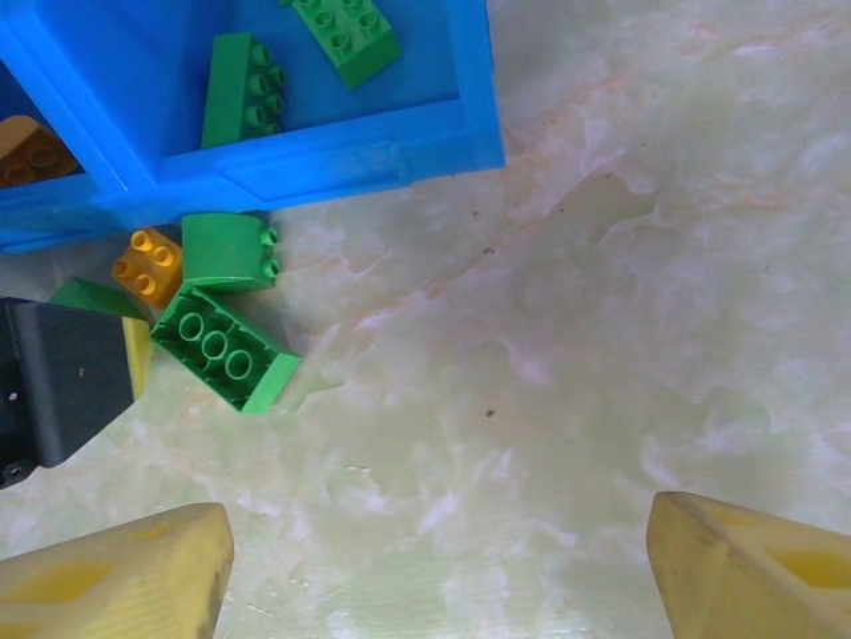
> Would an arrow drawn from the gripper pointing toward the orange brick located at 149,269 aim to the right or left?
left
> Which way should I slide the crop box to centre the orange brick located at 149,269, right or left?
left
